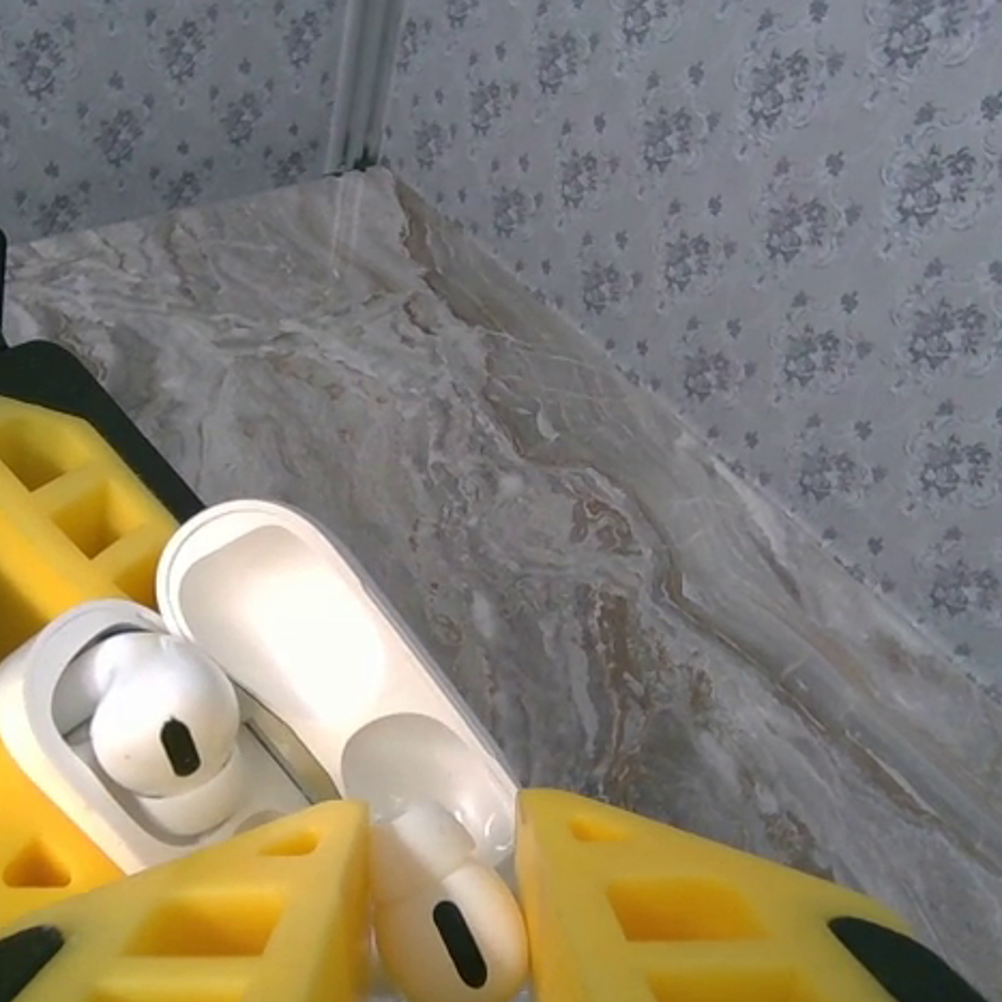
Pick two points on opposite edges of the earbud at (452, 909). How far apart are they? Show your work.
Real span ≈ 1.4 cm
Endpoints: (378, 946), (503, 884)
Span in the image = √((503 − 378)² + (946 − 884)²) = 140 px
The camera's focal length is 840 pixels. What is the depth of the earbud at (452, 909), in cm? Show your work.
Depth = focal length × real span / span in the image = 840 × 1.4 / 140 = 8.4 cm
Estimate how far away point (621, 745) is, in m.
0.464
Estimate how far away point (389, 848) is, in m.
0.087
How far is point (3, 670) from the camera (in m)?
0.085
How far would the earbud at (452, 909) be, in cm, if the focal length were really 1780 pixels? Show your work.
Depth = focal length × real span / span in the image = 1780 × 1.4 / 140 = 17.8 cm
